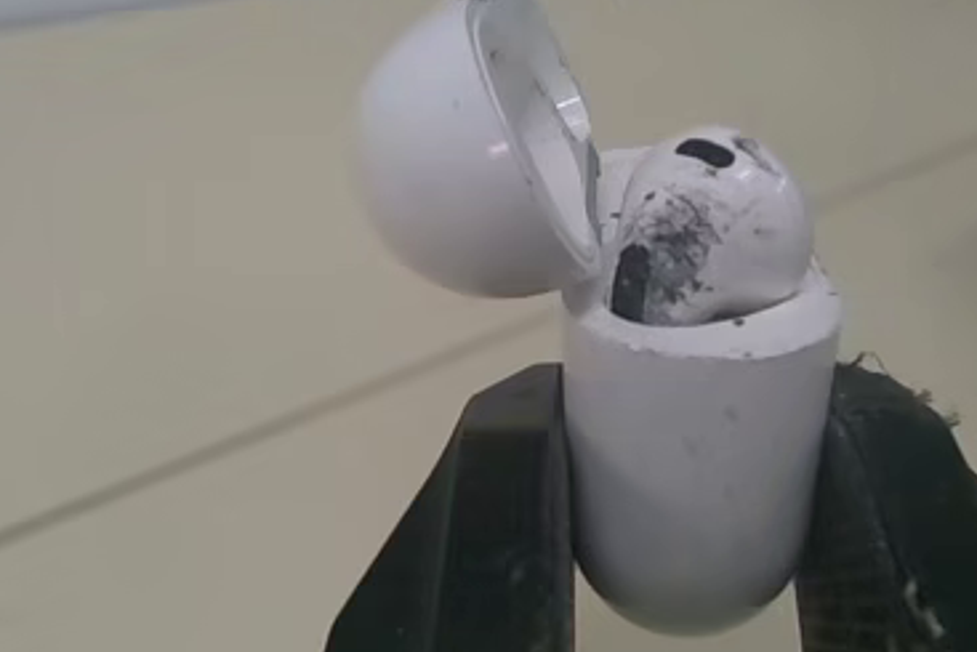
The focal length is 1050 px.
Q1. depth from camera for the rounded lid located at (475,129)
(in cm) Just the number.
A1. 6.6

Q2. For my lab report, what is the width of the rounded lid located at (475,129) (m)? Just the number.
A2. 0.017

